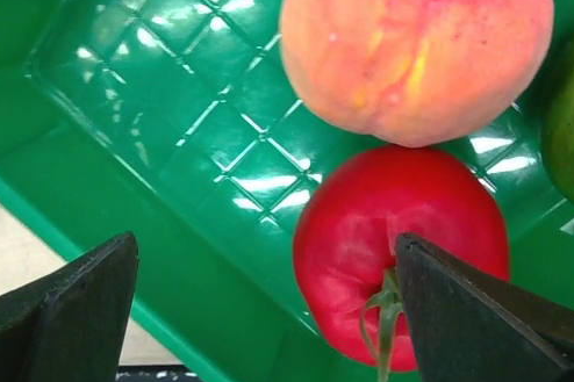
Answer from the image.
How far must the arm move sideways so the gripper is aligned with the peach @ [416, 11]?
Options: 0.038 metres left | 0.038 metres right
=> 0.038 metres right
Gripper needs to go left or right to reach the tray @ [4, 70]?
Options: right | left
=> left
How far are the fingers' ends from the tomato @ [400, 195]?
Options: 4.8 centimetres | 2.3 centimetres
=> 4.8 centimetres
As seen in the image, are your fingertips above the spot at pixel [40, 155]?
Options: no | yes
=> no
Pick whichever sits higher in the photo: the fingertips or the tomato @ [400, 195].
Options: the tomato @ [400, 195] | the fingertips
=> the tomato @ [400, 195]
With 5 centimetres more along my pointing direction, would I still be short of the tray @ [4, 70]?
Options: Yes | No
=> Yes
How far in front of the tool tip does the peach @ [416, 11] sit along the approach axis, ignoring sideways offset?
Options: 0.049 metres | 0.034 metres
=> 0.034 metres
